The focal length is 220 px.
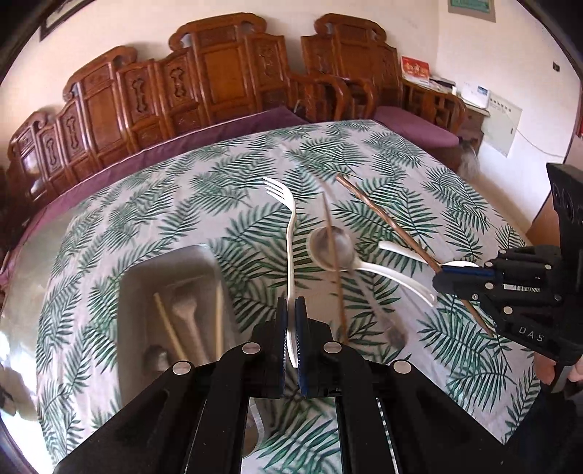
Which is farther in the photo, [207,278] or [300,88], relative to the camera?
[300,88]

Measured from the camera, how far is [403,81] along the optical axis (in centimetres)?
105.6

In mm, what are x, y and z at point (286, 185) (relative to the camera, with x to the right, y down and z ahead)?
(-9, -108, 376)

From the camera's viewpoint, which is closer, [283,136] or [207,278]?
[207,278]

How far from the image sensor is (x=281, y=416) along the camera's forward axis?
0.160 metres

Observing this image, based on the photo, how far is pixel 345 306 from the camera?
0.756 ft

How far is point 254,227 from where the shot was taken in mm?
314

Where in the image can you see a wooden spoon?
[188, 314]

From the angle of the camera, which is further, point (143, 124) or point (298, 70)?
point (298, 70)

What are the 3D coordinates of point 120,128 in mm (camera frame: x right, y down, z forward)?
(-905, -638, 802)

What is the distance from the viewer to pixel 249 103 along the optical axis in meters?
0.987

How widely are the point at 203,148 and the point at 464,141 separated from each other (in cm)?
163.8

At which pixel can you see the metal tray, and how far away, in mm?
(135, 292), 213 mm

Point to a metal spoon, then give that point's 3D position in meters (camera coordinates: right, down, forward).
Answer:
(155, 356), at (-0.149, 0.118, 0.192)

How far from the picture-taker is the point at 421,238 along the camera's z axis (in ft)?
0.941

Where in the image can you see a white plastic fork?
(290, 233)

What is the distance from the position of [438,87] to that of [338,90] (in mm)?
1216

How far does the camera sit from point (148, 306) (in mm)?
228

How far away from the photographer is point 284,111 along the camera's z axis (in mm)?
984

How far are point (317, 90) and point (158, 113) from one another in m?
0.802

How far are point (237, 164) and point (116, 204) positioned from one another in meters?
0.300
